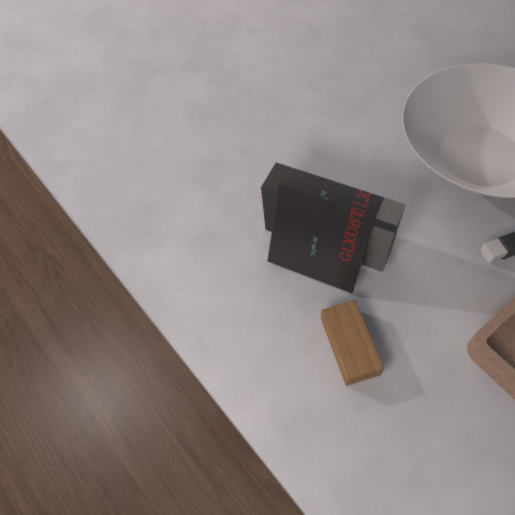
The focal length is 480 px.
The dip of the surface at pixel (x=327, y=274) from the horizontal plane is 66°.
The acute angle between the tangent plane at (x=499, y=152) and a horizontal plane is 0°.
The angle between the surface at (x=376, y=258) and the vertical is 0°.
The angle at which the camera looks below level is 59°.
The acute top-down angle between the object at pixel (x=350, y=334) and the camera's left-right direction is 75°.
